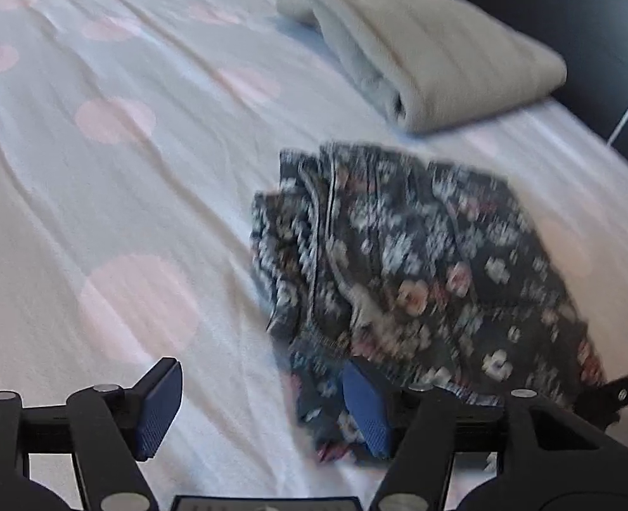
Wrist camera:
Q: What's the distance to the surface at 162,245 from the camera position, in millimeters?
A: 273 mm.
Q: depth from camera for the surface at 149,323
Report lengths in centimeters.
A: 23.6 cm.
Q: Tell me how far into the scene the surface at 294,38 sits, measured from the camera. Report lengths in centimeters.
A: 54.9 cm.
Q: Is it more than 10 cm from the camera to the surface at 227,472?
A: Yes.
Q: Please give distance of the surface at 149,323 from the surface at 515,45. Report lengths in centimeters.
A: 69.1 cm.
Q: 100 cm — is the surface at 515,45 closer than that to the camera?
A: Yes.
